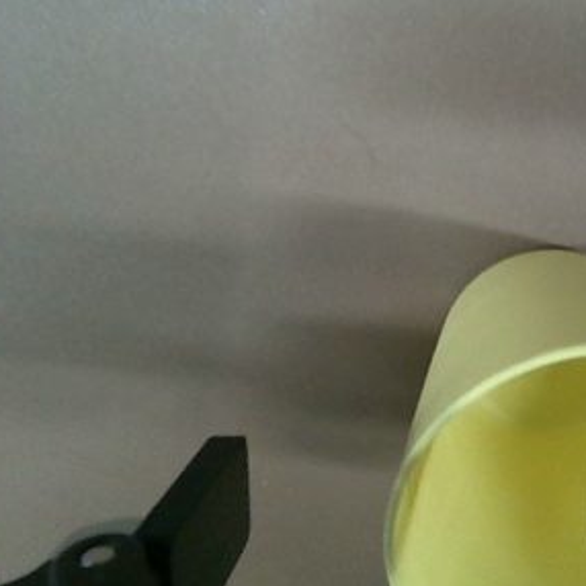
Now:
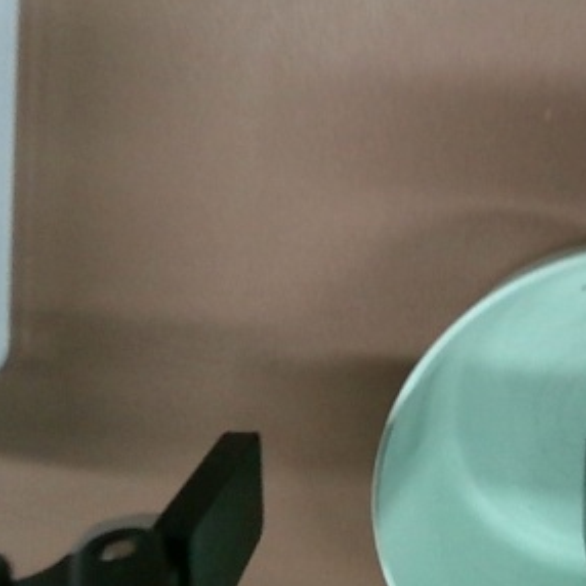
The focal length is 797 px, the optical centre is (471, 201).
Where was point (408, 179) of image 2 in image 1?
out of view
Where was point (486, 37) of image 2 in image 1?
[17, 489]
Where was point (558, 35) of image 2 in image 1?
[80, 490]
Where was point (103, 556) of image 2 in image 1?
on the gripper
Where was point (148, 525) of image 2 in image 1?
on the gripper
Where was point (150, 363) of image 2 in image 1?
out of view
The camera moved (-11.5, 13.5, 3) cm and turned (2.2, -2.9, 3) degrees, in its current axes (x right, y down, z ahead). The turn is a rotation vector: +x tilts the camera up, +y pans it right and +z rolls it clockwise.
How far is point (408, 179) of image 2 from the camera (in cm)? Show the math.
Match in image 1: out of view, so can't triangulate
Estimated depth: about 20.0 cm
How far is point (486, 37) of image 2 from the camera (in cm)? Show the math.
Match in image 1: (17, 489)
Lens distortion: small
With the camera's turn undone = (17, 489) rotated by (-2.2, 2.9, -3) degrees = (79, 538)
Shift in y = 538 - 37 = 501 px
Pixels from centre = 538 - 201 = 337 px
Depth = (focal length * move down - pixels from centre * move ahead) / shift = (797 * 13.5 - 337 * 3) / 501 = (10759.5 - 1011) / 501 = 9748.5 / 501 = 19.5 cm
